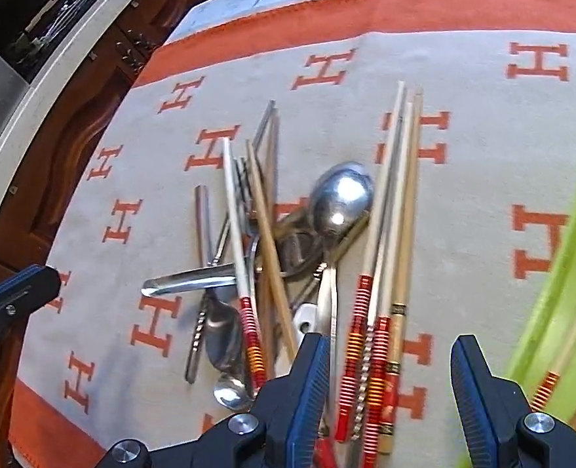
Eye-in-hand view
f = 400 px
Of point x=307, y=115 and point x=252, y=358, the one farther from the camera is point x=307, y=115.
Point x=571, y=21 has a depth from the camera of 9.3 inches.
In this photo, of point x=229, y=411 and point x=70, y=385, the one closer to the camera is point x=229, y=411.
